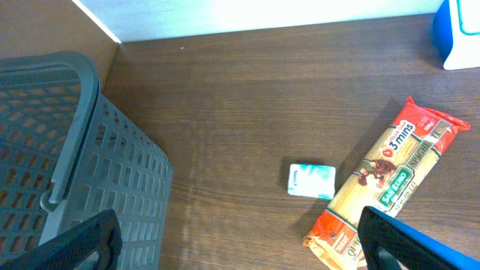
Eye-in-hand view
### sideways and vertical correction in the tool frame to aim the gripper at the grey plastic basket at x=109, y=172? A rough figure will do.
16 cm left and 10 cm down

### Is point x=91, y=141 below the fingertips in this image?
no

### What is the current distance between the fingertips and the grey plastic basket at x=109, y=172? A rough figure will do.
26 cm

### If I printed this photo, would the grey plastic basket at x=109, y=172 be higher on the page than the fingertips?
yes

